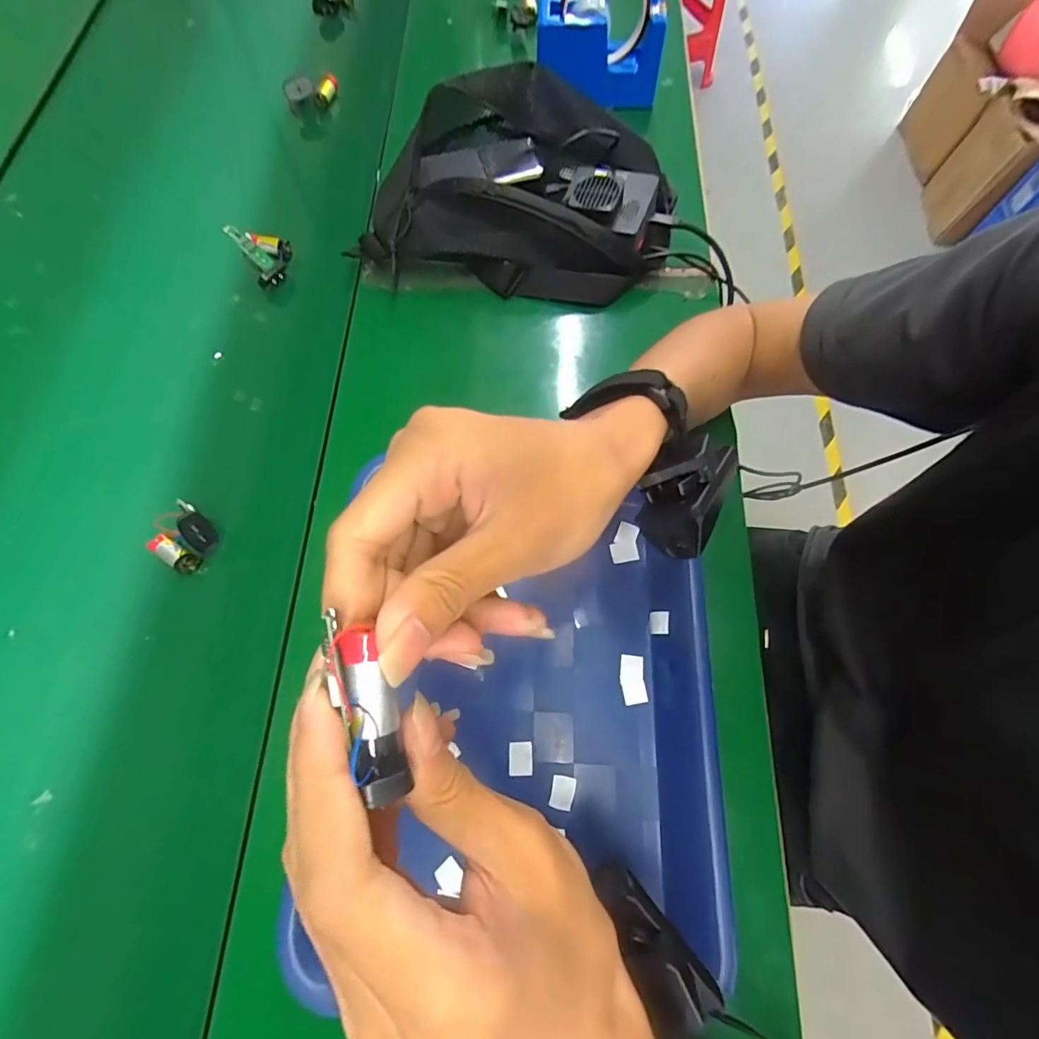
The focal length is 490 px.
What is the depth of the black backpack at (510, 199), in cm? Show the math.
Edge pixels: (372, 207), (673, 207)
Real size ≈ 27.5 cm
Size in the image = 673 - 372 = 301 px
Distance from the camera = focal length · real size / size in the image = 490 · 27.5 / 301 = 44.8 cm
